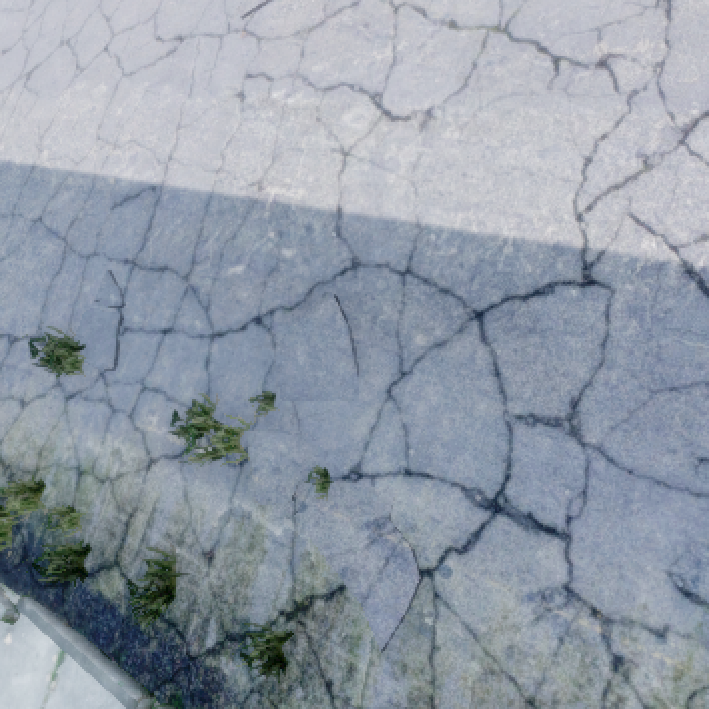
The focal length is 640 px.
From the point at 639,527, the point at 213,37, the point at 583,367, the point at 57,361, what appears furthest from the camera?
the point at 213,37

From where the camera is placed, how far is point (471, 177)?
13.9 ft

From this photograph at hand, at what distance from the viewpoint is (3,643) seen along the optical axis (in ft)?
17.3

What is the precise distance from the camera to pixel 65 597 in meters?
5.10

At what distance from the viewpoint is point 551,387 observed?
12.3 feet

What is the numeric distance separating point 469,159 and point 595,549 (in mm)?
2506

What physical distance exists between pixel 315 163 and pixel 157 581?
3219 mm

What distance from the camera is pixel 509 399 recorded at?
3.84 meters

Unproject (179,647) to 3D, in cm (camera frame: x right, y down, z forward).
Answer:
(-113, 185, 455)

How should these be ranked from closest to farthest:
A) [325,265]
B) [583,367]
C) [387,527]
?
1. [583,367]
2. [387,527]
3. [325,265]

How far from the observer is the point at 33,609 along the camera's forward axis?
5088 mm

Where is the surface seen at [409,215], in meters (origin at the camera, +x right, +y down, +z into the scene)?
(0.39, -1.00, 4.40)

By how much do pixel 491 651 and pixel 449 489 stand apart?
2.71 ft

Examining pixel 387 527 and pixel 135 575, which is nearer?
pixel 387 527

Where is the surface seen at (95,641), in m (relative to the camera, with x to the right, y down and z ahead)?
(-1.80, 1.95, 4.88)

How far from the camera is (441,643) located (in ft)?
12.4

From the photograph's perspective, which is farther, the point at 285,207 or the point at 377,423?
the point at 285,207

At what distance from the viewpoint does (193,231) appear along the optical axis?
5339 mm

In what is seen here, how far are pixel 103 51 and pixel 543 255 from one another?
5451 millimetres

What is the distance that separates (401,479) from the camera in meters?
4.06

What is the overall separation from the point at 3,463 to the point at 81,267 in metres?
1.79

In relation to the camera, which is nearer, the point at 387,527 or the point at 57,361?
the point at 387,527

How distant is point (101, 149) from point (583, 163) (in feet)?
15.3
